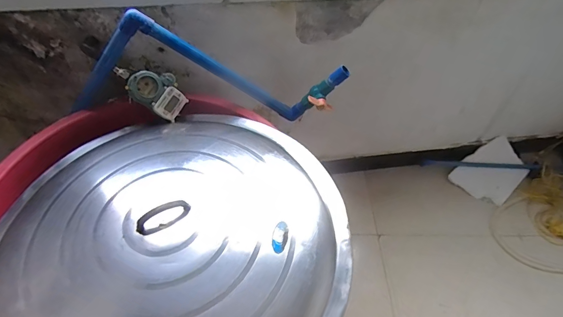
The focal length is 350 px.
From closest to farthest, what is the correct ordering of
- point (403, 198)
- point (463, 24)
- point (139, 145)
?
point (139, 145) → point (463, 24) → point (403, 198)

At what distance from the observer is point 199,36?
94.5 centimetres

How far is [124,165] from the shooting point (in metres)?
0.808

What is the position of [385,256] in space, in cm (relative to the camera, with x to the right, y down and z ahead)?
(40.7, 38.1, 136.1)

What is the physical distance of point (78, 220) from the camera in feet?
2.323

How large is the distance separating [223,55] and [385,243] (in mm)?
944

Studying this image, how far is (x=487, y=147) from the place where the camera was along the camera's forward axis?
1553 millimetres

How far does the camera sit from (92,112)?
961mm

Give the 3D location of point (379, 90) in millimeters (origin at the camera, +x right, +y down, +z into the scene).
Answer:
(342, -236, 1219)

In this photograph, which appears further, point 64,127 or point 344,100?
point 344,100

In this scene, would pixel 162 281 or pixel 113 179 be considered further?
pixel 113 179

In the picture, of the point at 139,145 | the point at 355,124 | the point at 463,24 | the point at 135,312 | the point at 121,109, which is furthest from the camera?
the point at 355,124

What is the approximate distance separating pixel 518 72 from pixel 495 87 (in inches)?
3.37

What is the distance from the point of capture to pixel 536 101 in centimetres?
140.4

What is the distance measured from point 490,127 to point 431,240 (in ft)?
1.795

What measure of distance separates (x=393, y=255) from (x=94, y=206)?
108.2cm

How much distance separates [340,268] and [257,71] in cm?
62.5

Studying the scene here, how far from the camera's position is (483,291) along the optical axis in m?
1.280

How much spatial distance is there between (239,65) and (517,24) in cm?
90.4

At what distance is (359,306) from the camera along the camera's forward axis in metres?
1.222

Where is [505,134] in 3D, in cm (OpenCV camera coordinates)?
(97.8, -10.3, 152.8)

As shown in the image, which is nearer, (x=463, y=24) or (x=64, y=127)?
(x=64, y=127)

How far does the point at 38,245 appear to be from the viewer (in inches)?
26.67
